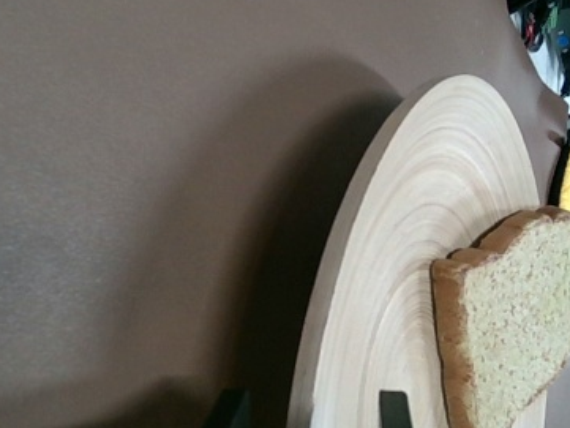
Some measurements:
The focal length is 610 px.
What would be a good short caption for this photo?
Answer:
Bread on a round wooden plate
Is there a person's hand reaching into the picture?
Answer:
No, no hand is visible.
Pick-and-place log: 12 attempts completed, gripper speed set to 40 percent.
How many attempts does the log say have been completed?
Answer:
The log says 12 attempts have been completed.
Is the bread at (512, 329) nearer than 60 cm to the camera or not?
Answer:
Yes.
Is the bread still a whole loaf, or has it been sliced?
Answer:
It has been sliced, with its pale inside showing.
